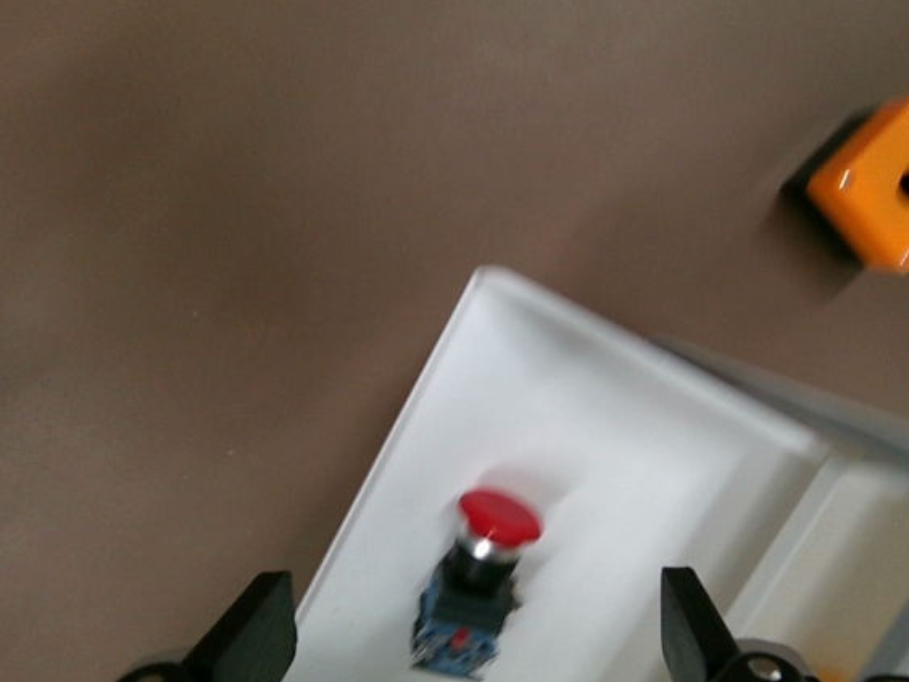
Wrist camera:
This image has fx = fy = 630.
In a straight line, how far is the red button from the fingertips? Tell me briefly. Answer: The distance separating the red button from the fingertips is 105mm.
